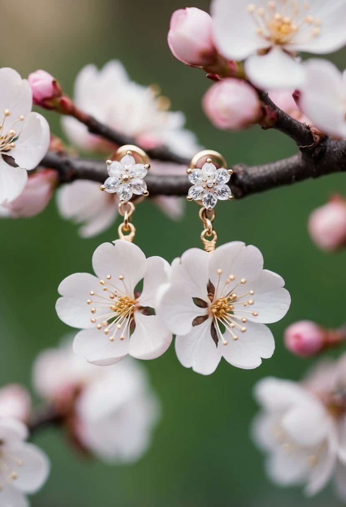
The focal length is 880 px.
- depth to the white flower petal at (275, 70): 6 in
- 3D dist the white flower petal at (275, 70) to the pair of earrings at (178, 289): 2 in
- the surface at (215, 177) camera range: 7 in
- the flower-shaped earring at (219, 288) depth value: 7 in
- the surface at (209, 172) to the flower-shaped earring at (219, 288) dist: 1 in
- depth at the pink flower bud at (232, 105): 7 in
